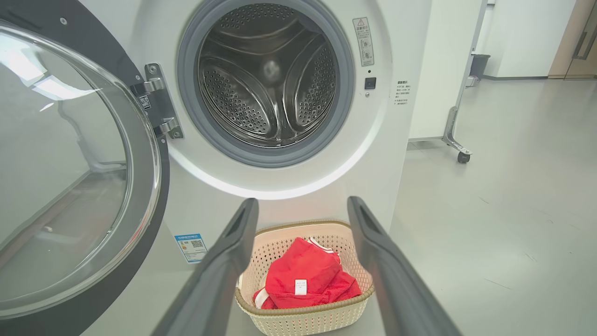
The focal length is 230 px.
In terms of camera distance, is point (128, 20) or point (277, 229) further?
point (277, 229)

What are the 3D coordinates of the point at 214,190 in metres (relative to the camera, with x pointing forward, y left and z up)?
(0.542, 0.204, -0.032)

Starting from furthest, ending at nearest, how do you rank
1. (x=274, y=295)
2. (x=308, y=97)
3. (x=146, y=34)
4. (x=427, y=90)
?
(x=427, y=90), (x=308, y=97), (x=274, y=295), (x=146, y=34)

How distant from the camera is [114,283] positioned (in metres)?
0.30

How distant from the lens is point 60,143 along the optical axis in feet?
0.89

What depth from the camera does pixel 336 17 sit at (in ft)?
1.32

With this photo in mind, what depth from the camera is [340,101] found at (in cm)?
48.4

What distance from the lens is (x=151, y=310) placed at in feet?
1.65

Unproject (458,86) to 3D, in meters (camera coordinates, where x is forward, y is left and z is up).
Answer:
(1.138, -0.804, 0.458)

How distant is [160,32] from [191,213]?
39.2 cm

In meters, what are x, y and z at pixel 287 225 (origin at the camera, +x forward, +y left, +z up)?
(0.607, 0.033, -0.130)

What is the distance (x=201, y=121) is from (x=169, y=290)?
41.9 cm

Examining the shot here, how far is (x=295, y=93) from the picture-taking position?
0.77m

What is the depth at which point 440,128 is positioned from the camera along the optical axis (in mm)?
1264

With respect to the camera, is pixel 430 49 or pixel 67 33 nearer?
pixel 67 33

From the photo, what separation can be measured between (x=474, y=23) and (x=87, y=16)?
4.455 feet

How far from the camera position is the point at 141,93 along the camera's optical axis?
1.254 feet

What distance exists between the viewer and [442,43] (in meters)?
1.02

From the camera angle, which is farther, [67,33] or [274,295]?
[274,295]

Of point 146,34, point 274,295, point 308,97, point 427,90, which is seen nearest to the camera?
point 146,34

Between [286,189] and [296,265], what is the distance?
19.0cm

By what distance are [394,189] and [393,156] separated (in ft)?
0.33

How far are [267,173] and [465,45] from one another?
1144 millimetres
